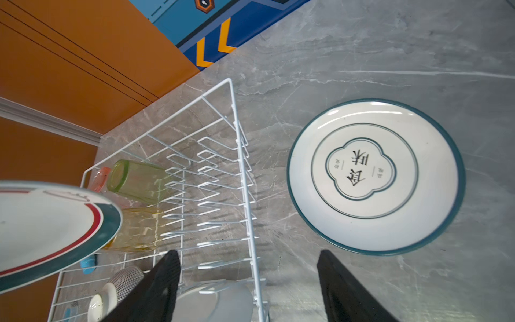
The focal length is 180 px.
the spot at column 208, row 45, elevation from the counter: 1.2 in
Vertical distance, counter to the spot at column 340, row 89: 0.0 in
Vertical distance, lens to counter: 11.0 in
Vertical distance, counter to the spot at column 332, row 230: 1.1 in
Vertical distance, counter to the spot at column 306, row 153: 1.0 in
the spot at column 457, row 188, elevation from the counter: 1.3 in
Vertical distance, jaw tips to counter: 7.4 in
